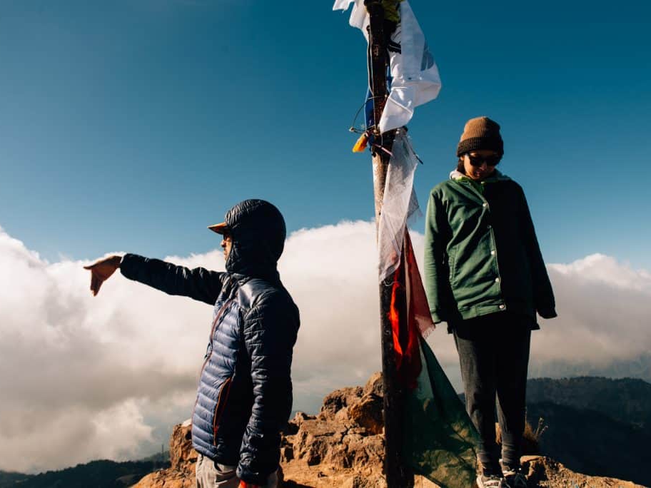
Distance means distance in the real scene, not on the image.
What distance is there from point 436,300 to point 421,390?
0.84 m

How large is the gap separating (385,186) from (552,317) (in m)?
1.76

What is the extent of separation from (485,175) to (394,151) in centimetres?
86

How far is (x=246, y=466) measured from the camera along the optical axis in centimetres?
217

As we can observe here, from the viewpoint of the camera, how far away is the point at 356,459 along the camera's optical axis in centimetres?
663

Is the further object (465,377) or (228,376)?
(465,377)

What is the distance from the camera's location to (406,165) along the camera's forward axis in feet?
12.7

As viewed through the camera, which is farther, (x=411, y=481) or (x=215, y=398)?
(x=411, y=481)

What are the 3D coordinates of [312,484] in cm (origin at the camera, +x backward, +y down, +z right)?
(-631, 363, -20)

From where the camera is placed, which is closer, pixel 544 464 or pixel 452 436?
pixel 452 436

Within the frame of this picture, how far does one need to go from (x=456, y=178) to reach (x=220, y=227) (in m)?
1.98

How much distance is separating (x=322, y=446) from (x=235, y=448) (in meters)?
5.53

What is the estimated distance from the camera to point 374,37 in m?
4.15

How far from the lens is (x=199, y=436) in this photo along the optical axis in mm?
2522

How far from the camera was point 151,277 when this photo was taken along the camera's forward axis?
11.0 ft

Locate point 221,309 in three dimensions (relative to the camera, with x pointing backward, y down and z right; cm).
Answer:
(-271, 43, -67)

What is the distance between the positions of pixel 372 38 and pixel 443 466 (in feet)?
13.0

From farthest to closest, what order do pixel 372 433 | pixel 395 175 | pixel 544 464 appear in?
pixel 372 433 > pixel 544 464 > pixel 395 175

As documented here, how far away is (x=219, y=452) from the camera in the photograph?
7.84ft

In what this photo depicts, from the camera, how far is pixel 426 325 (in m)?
3.66

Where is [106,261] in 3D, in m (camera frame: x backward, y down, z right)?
(-3.42, 0.14, -1.80)

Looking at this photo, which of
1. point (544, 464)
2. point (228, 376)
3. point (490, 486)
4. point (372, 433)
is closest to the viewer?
point (228, 376)

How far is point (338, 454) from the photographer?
22.5 ft
